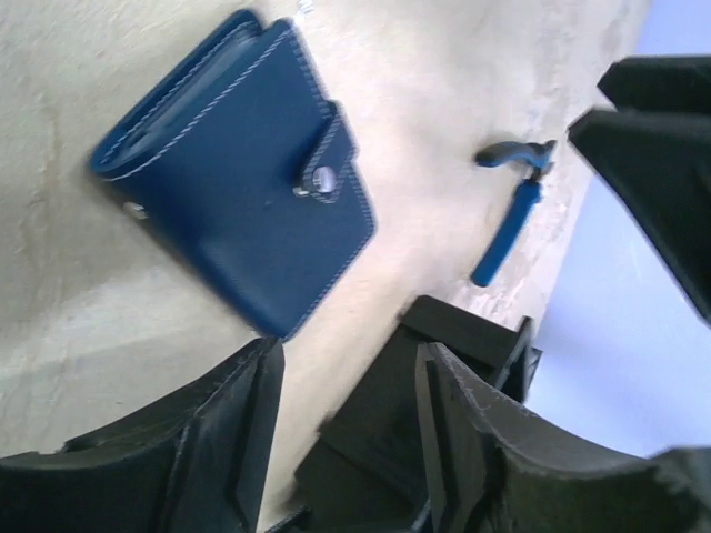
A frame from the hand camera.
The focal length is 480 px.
does pixel x=443, y=297 sit closer to the lens than pixel x=227, y=201 does
Yes or no? No
In terms of depth, which comes first from the camera: pixel x=193, y=363 or pixel x=226, y=81? Tell me briefly. Pixel x=226, y=81 is closer to the camera.
Between pixel x=193, y=363 and pixel x=443, y=297, how far is it in mm? Tell me briefly. Around 233mm, point to point.
quick q: pixel x=681, y=295 under 300mm from the cam? Yes or no? No
Say how far pixel x=227, y=201 is from pixel x=681, y=295. Answer in mm. Tell me briefly. Best guess: 721mm.
